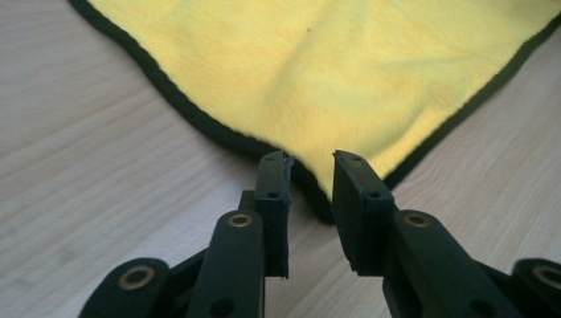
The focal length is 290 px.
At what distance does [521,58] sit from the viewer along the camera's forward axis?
0.800 ft

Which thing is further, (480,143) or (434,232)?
(480,143)

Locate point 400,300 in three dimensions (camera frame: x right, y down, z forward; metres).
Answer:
(0.028, 0.033, 0.067)

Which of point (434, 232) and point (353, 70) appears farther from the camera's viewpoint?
point (353, 70)

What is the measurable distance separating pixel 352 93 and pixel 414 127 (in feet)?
0.151

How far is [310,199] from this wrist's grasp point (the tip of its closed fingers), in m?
0.037

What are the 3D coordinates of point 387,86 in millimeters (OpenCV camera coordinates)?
(73, -48, 194)

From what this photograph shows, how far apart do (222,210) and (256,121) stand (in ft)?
0.178

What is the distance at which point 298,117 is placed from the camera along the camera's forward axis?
6.49 inches

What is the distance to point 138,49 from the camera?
6.94 inches

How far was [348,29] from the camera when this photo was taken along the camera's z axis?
216mm

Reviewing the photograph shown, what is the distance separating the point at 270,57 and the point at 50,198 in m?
0.146

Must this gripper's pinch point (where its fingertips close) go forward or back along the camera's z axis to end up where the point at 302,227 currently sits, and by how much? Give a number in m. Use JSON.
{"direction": "forward", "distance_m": 0.032}

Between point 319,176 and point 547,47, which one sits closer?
point 319,176

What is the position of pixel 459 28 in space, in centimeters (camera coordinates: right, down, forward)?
(15.6, -11.3, 24.6)

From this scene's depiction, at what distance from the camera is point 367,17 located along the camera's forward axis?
8.98 inches

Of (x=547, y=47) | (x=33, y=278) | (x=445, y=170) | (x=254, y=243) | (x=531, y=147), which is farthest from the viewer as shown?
(x=547, y=47)

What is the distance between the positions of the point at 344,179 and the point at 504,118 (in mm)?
190

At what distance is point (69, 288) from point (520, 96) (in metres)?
0.313

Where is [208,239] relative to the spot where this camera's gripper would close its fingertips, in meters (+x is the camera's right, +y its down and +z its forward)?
(-0.044, 0.031, 0.022)

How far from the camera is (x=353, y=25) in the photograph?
0.220m

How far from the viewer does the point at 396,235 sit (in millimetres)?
70

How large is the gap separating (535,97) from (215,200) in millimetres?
259

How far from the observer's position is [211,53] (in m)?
0.186

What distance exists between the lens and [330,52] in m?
0.199

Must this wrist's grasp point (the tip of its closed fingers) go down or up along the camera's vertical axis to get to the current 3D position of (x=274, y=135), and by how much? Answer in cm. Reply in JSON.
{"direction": "up", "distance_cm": 1.9}

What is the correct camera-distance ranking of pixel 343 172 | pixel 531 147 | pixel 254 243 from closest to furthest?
1. pixel 254 243
2. pixel 343 172
3. pixel 531 147
